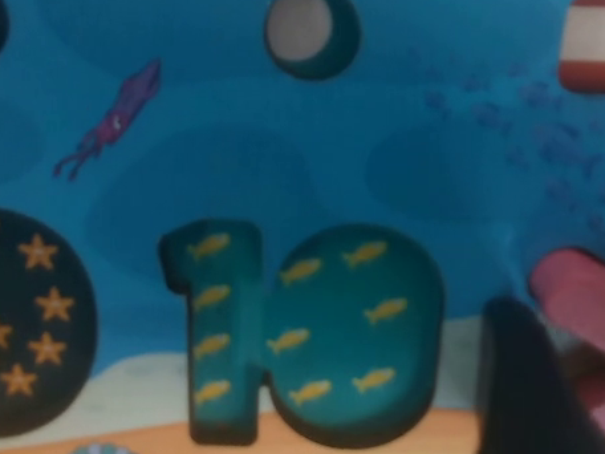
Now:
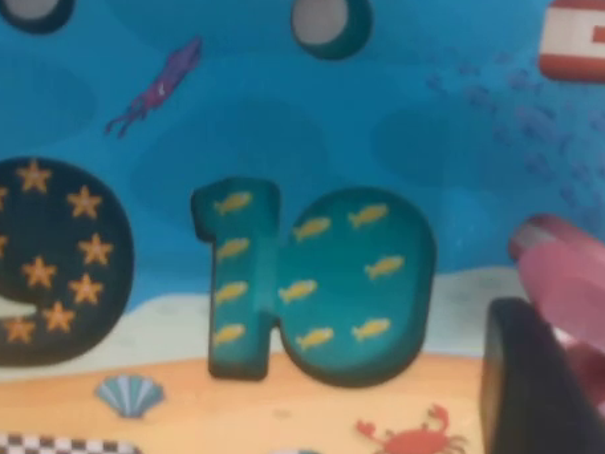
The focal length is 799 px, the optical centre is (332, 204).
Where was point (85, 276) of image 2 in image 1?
[45, 335]
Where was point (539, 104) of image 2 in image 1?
[559, 121]
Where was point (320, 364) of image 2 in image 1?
[318, 420]
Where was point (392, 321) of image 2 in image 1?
[397, 370]
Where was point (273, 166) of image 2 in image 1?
[253, 204]
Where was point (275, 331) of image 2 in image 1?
[264, 389]
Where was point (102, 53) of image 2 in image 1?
[46, 83]
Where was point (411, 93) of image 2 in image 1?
[409, 114]
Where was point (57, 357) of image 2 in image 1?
[19, 426]
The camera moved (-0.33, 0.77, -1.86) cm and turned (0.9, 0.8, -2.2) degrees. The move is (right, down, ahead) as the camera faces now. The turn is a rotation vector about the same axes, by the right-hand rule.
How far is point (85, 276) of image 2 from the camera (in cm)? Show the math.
Match in image 1: (45, 335)
Lens distortion: small
Corrected for the turn = (45, 335) rotated by (-0.9, -0.8, 2.2) degrees = (26, 337)
Parallax in y = 337 - 276 = 61 px
Pixels from centre = 337 - 204 = 133 px
Depth = (focal length · move down - pixels from centre · move ahead) / parallax = (799 · 0.77 - 133 · (-1.86)) / 61 = (615.23 - (-247.38)) / 61 = 862.61 / 61 = 14.1 cm
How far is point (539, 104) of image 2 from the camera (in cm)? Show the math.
Match in image 1: (559, 121)
Lens distortion: small
Corrected for the turn = (559, 121) rotated by (-0.9, -0.8, 2.2) degrees = (549, 142)
Parallax in y = 142 - 104 = 38 px
Pixels from centre = 142 - 204 = -62 px
Depth = (focal length · move down - pixels from centre · move ahead) / parallax = (799 · 0.77 - (-62) · (-1.86)) / 38 = (615.23 - 115.32) / 38 = 499.91 / 38 = 13.2 cm
